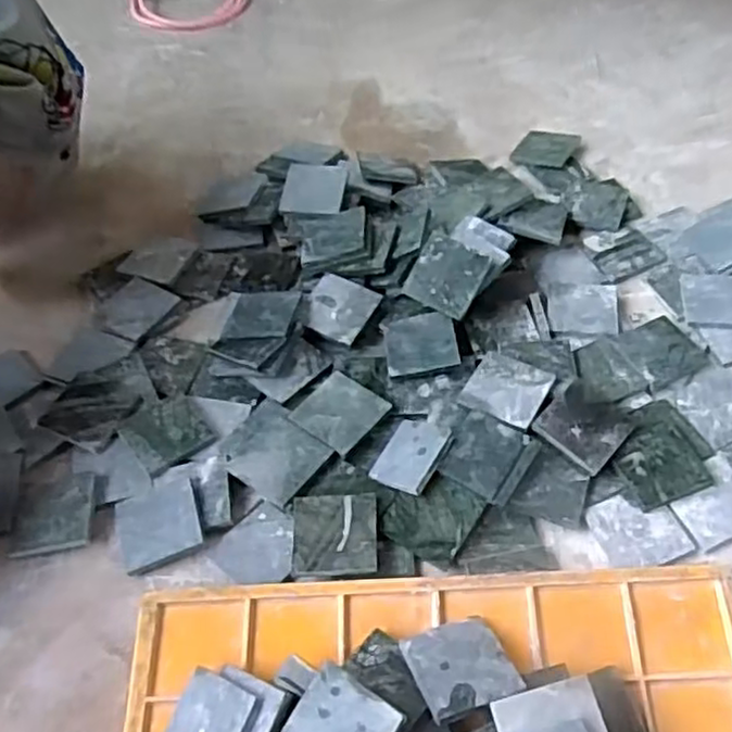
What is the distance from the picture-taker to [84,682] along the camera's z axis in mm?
405

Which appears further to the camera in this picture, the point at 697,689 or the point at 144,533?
the point at 144,533

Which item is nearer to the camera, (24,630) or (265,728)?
(265,728)

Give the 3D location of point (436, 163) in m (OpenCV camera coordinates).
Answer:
(0.060, -0.169, 0.643)

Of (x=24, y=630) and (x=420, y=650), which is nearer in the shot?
(x=420, y=650)

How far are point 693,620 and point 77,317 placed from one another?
17.83 inches

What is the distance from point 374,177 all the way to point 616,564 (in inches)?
14.03

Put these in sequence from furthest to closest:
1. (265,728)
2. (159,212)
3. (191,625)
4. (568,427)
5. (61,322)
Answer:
(159,212), (61,322), (568,427), (191,625), (265,728)

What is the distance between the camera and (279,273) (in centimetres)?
57.5

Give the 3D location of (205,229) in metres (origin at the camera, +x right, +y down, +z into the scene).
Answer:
(-0.125, -0.106, 0.608)

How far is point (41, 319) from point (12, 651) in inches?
9.56

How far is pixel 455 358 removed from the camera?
1.618 feet

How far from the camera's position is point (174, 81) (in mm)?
746

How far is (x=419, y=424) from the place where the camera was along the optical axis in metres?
0.47

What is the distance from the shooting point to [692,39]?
728 millimetres

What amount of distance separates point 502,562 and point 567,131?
1.296ft

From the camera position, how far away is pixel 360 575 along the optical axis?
41.1cm

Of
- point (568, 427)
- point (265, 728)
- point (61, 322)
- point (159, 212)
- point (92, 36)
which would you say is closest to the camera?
point (265, 728)

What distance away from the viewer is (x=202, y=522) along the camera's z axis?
0.45 meters

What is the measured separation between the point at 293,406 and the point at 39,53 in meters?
0.26

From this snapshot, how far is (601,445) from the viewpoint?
0.45m

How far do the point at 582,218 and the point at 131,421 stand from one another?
0.36 meters

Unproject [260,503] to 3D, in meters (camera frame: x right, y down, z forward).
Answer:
(-0.064, 0.084, 0.456)
